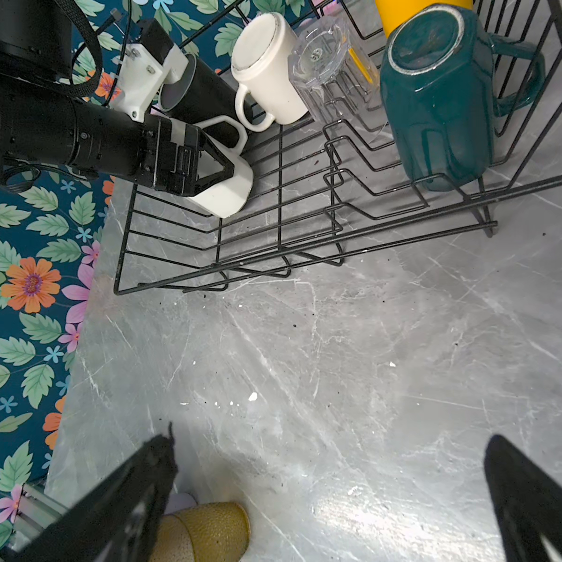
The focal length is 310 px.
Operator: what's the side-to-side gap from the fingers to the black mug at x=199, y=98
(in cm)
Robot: Left by 15.2cm.
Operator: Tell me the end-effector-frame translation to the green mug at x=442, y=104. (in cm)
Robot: Right by 7.8cm, up by 8.6cm, forward by 16.3cm.
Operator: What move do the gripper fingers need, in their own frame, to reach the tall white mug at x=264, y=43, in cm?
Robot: Left by 6.1cm, up by 14.1cm, forward by 35.2cm.
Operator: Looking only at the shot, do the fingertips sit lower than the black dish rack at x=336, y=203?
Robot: Yes.
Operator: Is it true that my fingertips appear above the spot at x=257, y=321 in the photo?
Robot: No.
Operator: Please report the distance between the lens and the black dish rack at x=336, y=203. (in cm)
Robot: About 37.7cm.
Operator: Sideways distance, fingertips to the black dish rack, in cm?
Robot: Right by 2.0cm.
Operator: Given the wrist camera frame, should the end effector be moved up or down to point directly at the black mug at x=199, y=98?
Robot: Up.
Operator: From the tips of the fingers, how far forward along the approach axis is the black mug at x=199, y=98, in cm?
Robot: About 38.2cm.
